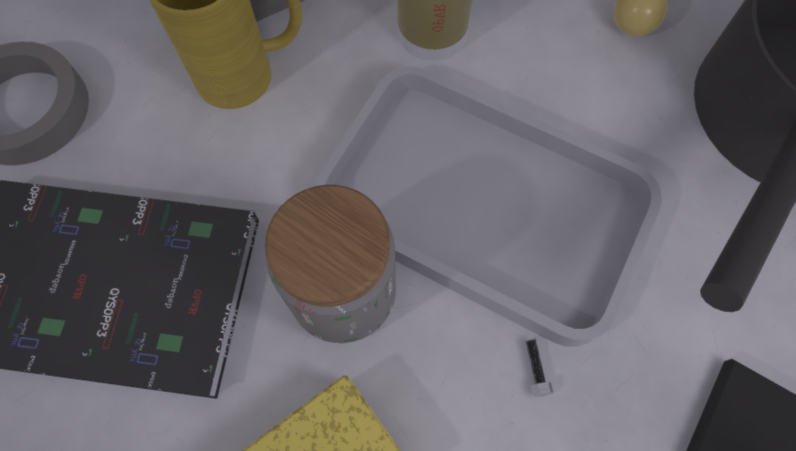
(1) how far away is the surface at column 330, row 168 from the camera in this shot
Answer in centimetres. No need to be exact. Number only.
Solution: 46
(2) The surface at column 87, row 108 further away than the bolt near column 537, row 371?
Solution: Yes.
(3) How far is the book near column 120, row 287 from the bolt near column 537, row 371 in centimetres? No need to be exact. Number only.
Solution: 30
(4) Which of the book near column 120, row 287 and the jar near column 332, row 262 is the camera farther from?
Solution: book
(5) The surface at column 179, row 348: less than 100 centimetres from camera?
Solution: Yes.
